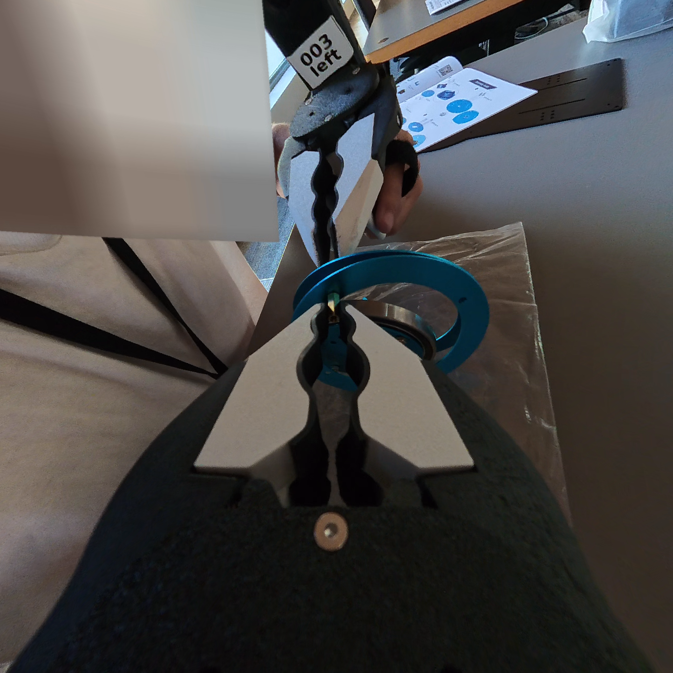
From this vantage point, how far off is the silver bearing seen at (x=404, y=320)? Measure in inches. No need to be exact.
6 inches
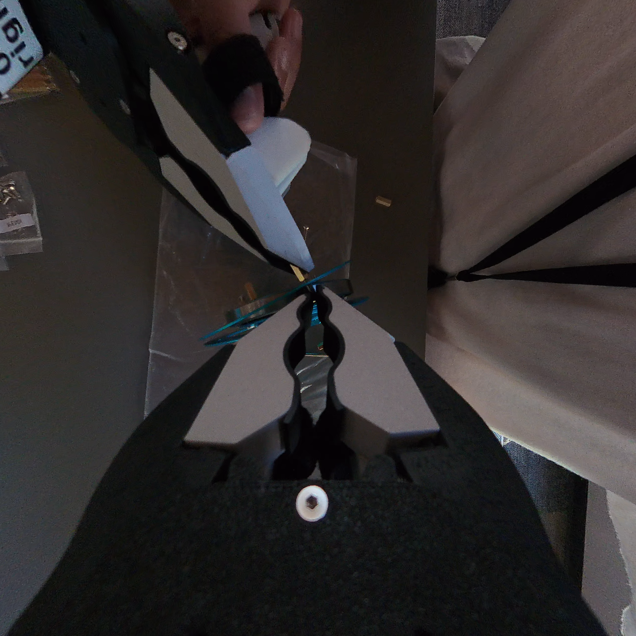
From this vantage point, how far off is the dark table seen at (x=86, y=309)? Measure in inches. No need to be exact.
9 inches
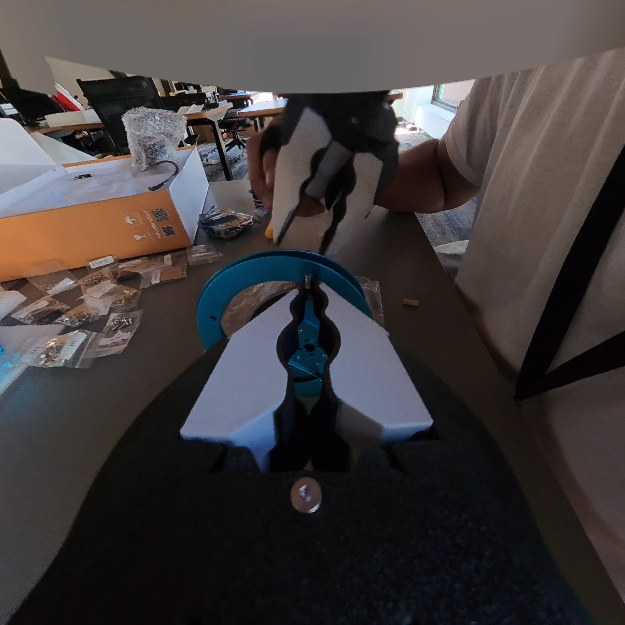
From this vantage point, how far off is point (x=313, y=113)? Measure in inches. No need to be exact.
7 inches
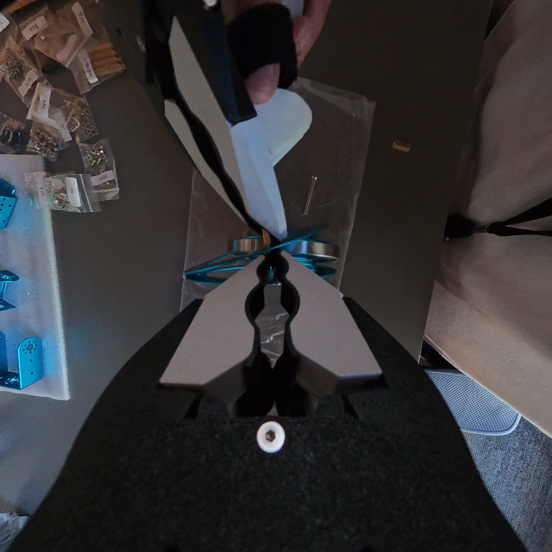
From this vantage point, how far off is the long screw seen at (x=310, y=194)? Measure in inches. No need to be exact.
9 inches
